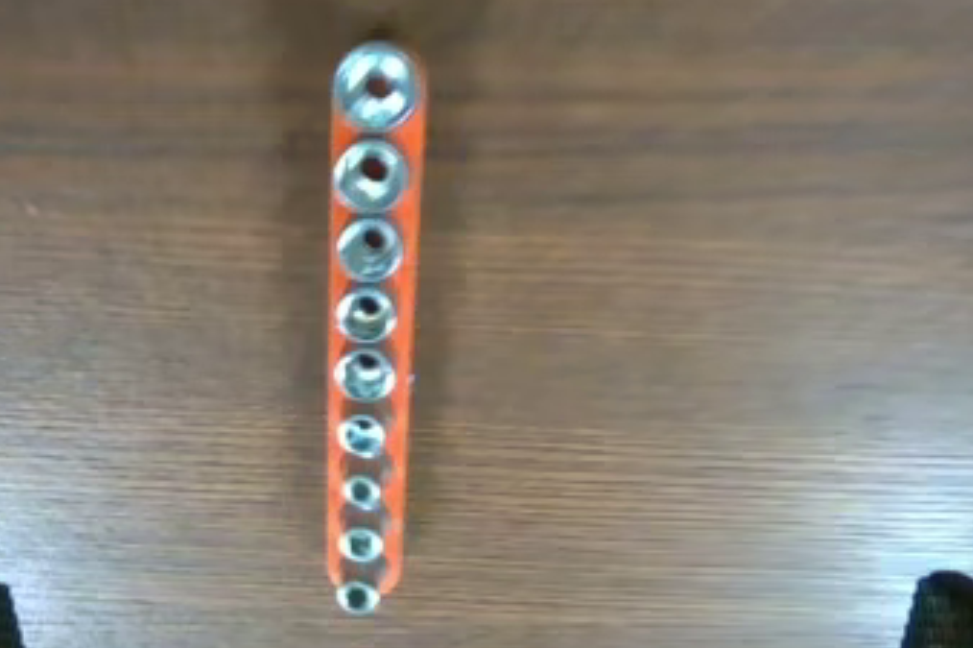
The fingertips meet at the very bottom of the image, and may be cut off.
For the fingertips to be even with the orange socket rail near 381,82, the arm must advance 10 cm.
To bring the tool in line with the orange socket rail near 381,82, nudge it left.
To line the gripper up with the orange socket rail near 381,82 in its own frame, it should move 2 cm to the left and 3 cm up.
